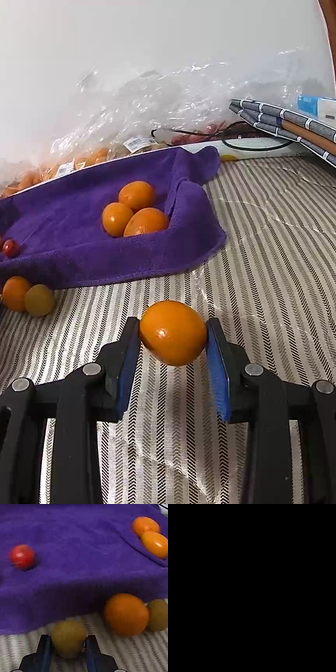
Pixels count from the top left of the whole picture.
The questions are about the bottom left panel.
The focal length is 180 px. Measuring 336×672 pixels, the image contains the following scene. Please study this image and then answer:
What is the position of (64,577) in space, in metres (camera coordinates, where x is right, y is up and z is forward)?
(-0.019, 0.010, 0.167)

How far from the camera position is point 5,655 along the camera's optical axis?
0.368 ft

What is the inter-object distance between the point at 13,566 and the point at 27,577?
0.065 feet

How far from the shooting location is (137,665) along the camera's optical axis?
0.127 m

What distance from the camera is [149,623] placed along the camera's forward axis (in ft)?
0.463

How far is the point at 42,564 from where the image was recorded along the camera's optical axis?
173 millimetres

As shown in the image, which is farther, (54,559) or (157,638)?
(54,559)

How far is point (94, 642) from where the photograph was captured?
0.356 feet

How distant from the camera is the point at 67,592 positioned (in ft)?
0.397

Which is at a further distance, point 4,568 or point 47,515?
point 47,515

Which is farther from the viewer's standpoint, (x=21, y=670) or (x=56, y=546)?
(x=56, y=546)

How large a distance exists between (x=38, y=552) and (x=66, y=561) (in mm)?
32

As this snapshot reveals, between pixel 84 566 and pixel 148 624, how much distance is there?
0.278 feet

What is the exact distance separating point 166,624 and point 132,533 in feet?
0.480

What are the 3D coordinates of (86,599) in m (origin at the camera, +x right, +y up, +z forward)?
(0.002, -0.008, 0.131)

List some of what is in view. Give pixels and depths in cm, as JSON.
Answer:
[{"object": "red cherry tomato", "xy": [22, 556], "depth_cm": 15.4}, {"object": "yellow-green fruit", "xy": [68, 639], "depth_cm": 11.3}, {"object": "purple towel", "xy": [64, 544], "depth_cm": 20.2}]

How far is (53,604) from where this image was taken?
12.2 cm

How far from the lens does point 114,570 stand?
18.8cm
